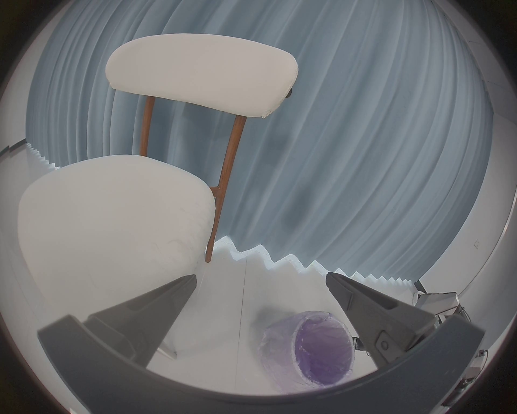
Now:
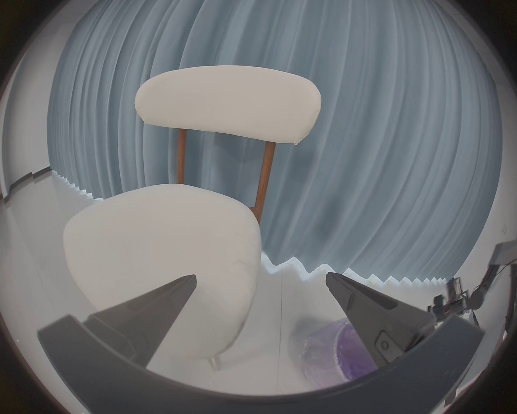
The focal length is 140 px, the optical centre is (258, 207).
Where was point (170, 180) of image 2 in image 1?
[133, 152]
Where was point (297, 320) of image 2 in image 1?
[258, 310]
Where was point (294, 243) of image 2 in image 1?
[261, 230]
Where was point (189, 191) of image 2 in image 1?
[146, 163]
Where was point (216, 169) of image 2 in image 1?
[182, 144]
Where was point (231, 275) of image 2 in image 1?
[164, 255]
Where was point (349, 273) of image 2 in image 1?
[316, 265]
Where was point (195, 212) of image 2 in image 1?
[145, 184]
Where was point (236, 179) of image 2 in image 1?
[204, 157]
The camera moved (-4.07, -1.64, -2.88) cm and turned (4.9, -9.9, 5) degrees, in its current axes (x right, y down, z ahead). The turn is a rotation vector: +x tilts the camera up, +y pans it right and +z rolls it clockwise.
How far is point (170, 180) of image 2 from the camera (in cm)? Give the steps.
Same point in image 1: (133, 152)
Lens distortion: too large to triangulate
Depth ≈ 52.8 cm
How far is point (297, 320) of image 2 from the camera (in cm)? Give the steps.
Same point in image 1: (258, 310)
Lens distortion: too large to triangulate
Depth ≈ 46.7 cm
